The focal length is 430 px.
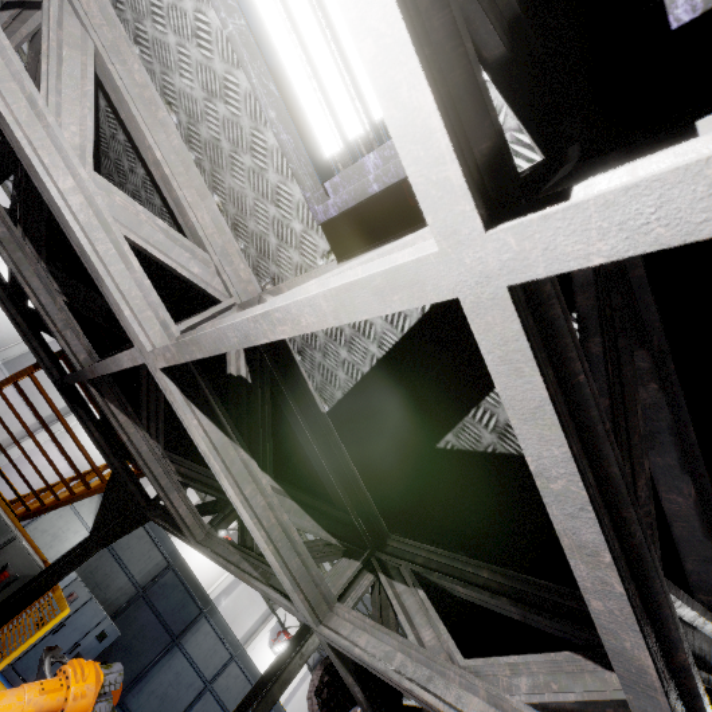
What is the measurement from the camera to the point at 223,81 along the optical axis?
2027 mm

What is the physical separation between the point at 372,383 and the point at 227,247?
1228 millimetres

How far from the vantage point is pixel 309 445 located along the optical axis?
2.92m

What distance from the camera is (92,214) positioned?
2140 millimetres

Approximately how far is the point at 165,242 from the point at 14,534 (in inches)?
212

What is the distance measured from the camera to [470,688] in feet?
6.89

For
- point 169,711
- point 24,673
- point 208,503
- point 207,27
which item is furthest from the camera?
point 169,711

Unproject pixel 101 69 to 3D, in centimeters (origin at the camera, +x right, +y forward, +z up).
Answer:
(-141, 226, 159)

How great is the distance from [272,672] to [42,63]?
1122cm

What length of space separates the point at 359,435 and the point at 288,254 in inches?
49.6

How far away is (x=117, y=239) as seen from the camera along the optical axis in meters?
2.18

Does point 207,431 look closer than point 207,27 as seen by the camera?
No

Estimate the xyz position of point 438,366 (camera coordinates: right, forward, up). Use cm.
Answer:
(39, 209, -4)

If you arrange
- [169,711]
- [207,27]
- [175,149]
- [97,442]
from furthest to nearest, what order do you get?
[169,711], [97,442], [175,149], [207,27]

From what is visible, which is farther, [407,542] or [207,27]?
[407,542]

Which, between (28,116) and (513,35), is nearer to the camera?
(513,35)

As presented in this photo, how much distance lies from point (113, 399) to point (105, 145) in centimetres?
219

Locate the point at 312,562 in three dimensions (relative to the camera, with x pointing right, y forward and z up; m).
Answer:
(-0.28, 2.79, -1.31)

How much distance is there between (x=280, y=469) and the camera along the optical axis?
402 centimetres

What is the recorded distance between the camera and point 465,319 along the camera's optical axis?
6.08 feet

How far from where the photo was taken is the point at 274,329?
1.33 meters

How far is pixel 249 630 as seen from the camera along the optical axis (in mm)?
24976

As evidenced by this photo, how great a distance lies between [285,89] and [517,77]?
803 mm
